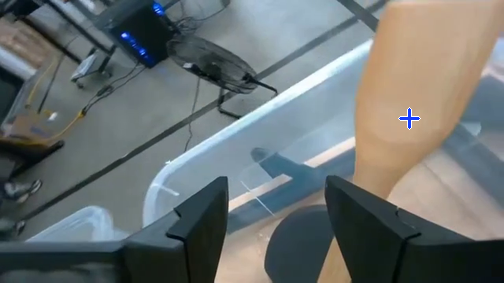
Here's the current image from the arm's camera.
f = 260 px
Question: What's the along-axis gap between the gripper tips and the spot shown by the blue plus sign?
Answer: 5.4 cm.

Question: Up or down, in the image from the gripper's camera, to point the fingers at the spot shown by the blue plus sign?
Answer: Up.

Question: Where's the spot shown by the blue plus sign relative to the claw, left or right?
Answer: Right.

